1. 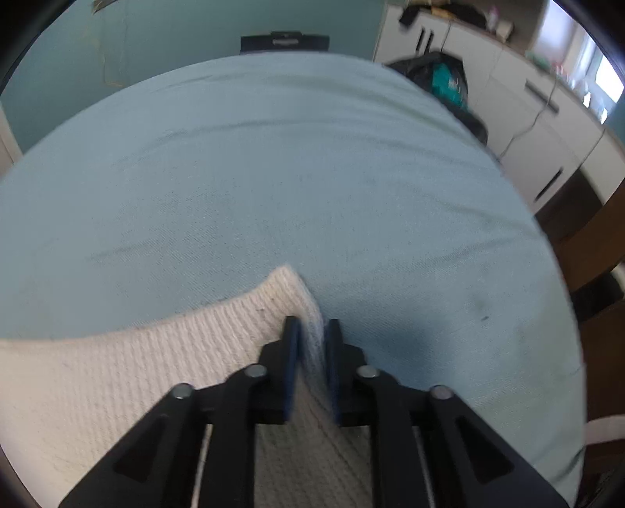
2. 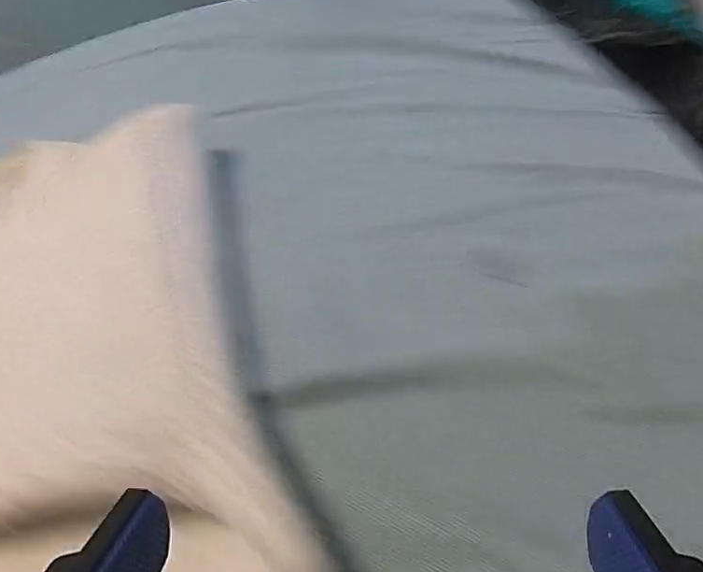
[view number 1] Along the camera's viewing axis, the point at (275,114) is 0.163 m out.
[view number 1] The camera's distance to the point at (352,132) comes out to 0.163 m.
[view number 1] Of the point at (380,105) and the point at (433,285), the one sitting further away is the point at (380,105).
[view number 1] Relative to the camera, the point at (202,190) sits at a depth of 0.121 m.
